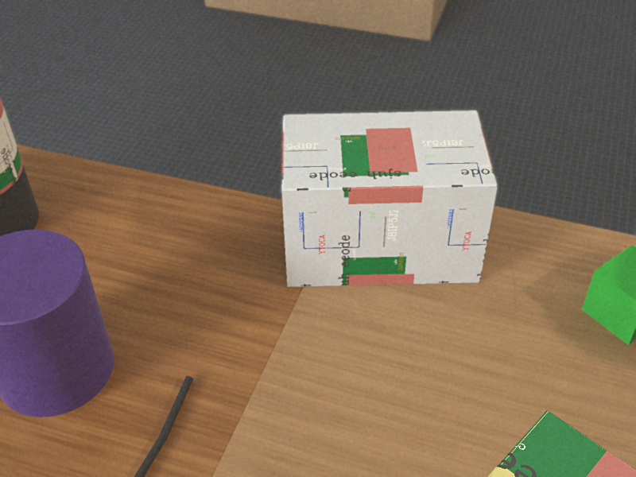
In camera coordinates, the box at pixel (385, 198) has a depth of 425 millimetres.
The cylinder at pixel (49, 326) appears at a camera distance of 370 millimetres.
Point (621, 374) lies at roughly 425 millimetres from the camera.
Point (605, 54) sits 2165 millimetres from the camera.
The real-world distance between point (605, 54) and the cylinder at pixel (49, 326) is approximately 2071 millimetres.
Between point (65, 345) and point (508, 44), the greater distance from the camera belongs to point (508, 44).
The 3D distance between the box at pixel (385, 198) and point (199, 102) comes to 1672 millimetres.
